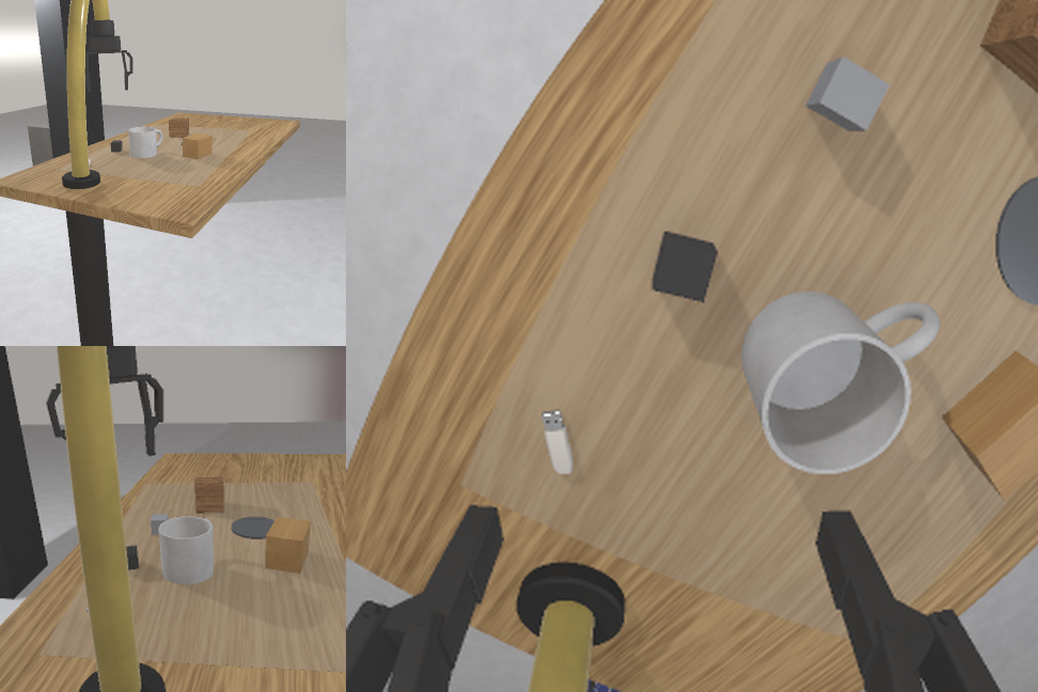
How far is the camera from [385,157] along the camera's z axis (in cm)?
90.7

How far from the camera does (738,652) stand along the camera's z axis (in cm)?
44.9

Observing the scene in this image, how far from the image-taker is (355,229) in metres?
0.95

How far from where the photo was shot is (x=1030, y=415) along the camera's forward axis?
30.7cm

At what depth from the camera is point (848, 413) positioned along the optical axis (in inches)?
12.97

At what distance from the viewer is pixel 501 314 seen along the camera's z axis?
323 millimetres

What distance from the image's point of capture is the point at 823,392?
35.0cm

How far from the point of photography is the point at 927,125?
0.29 metres

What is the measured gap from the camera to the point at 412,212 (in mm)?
952
